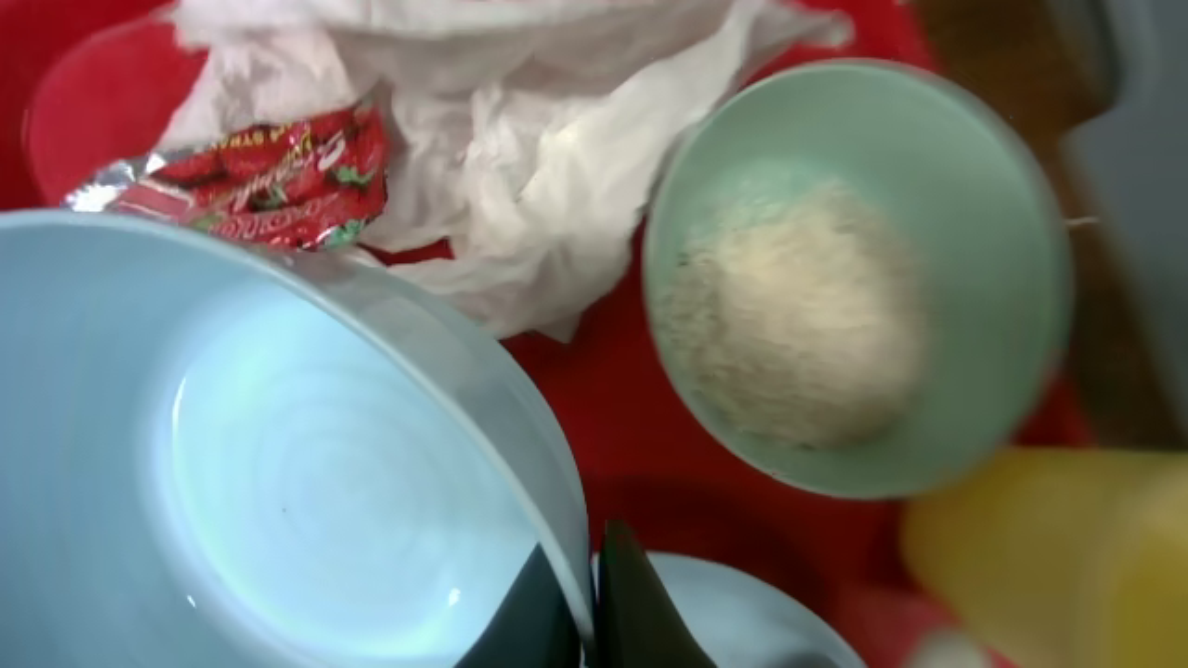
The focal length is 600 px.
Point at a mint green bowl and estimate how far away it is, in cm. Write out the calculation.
Position in the image: (867, 123)
Endpoints: (857, 62), (857, 496)
Size in pixels = 496 − 62 = 434 px
Physical size ≈ 12.3 cm
Distance = focal length × physical size ÷ size in pixels = 600 × 12.3 ÷ 434 = 17.0 cm
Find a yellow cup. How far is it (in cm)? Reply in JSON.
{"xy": [1045, 546], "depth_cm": 13.8}
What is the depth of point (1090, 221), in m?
0.225
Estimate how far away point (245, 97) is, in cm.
17.9
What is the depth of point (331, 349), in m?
0.114
